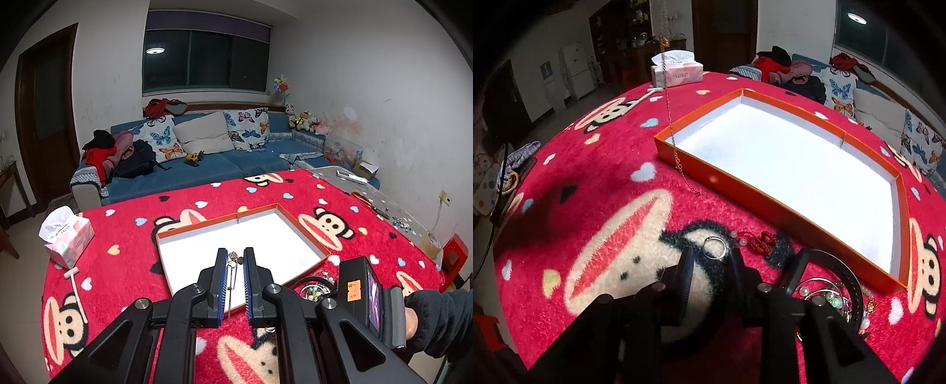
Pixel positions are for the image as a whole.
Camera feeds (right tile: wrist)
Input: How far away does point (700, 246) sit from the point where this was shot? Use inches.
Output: Approximately 5.5 inches.
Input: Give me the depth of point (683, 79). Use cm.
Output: That's 37.0 centimetres.
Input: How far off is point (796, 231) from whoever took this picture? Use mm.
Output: Around 136 millimetres.
